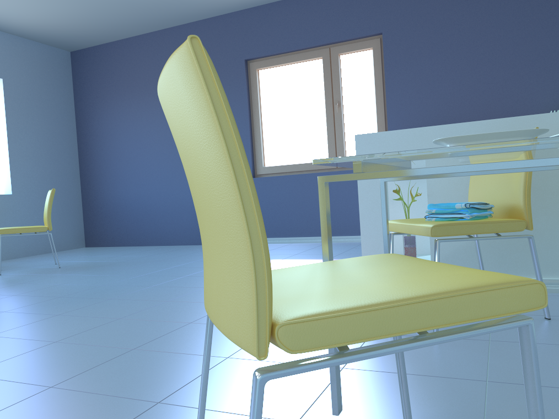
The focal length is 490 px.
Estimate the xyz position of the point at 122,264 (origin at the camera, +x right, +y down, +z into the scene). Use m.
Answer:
(-1.37, 0.48, 4.26)

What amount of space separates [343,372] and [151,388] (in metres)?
0.54

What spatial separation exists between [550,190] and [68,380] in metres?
2.06

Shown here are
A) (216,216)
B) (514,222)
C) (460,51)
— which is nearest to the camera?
(216,216)

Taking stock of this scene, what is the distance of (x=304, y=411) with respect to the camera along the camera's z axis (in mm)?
1160

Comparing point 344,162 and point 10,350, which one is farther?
point 10,350

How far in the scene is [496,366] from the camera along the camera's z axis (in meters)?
1.36

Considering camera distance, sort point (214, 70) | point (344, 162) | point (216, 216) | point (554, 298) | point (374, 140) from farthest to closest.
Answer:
point (374, 140) → point (554, 298) → point (344, 162) → point (216, 216) → point (214, 70)

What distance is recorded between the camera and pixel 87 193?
6.24 meters

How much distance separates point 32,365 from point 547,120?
2.27 meters

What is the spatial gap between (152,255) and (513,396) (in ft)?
13.3

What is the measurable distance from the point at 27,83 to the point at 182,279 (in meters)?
3.83

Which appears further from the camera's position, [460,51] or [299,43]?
[299,43]

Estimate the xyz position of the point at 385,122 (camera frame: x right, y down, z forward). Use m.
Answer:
(1.02, -0.83, 4.70)

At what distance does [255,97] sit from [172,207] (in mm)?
1607

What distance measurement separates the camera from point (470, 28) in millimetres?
4286

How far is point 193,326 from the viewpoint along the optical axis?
2007 mm

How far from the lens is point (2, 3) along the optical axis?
183 inches

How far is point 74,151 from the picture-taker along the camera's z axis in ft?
20.4

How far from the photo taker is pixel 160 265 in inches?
158

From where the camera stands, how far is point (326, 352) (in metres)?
1.58

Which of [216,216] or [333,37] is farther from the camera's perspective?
[333,37]

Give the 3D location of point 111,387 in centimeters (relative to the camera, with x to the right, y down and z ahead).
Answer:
(-48, 51, 140)
